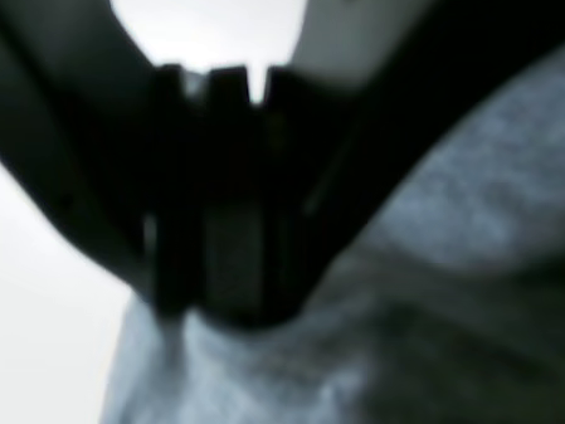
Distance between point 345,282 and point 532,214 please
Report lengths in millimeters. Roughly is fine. 60 mm
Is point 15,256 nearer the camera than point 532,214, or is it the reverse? point 532,214
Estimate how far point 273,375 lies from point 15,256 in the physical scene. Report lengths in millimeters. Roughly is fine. 146 mm
